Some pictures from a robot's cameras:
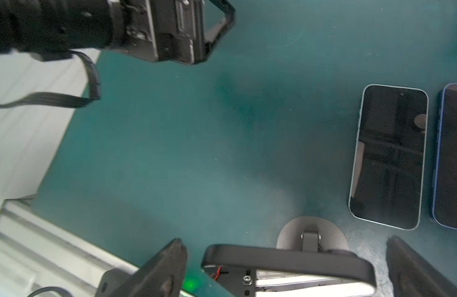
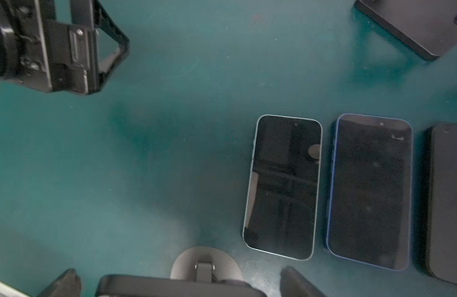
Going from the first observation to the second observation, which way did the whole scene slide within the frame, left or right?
left
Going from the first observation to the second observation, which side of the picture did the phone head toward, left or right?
left
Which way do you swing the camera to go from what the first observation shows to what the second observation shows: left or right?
right
